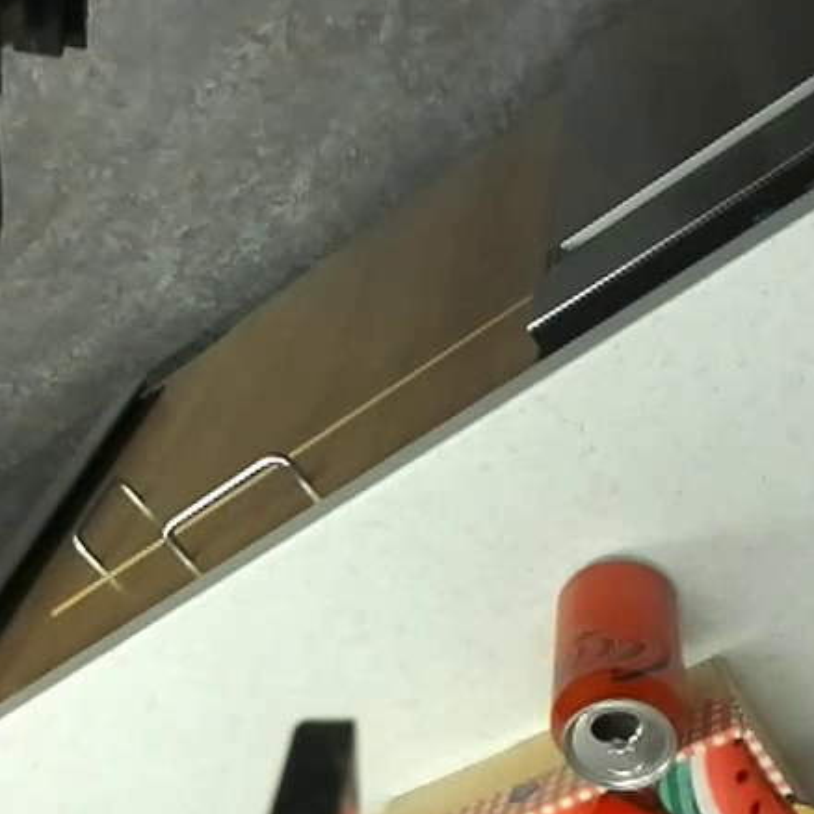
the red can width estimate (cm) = 6.2
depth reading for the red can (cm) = 67.7
